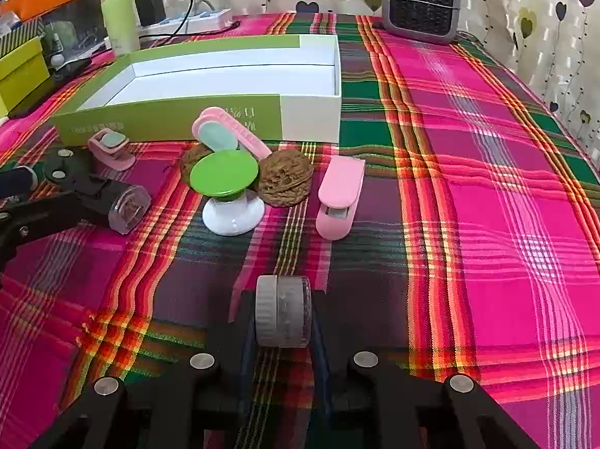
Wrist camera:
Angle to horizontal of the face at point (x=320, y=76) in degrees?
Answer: Around 2 degrees.
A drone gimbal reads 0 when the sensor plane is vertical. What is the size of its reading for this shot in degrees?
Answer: Around 49 degrees.
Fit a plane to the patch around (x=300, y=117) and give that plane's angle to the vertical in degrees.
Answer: Around 0 degrees.
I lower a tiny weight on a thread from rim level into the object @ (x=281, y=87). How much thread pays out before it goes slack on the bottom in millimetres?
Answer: Around 34 mm.
